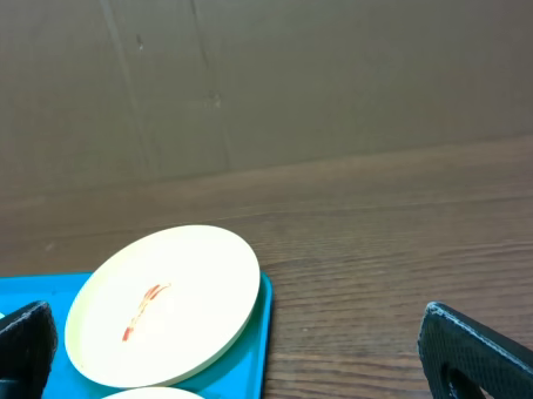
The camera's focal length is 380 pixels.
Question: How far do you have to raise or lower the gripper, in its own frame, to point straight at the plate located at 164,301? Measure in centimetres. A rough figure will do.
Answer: 19 centimeters down

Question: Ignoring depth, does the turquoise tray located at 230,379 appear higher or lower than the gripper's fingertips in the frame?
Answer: lower

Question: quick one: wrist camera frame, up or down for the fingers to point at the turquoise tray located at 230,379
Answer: down

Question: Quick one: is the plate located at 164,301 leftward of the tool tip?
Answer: yes

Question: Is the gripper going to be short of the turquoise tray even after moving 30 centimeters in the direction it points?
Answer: no

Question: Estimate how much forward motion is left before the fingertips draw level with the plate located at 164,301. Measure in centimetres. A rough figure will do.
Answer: about 22 centimeters

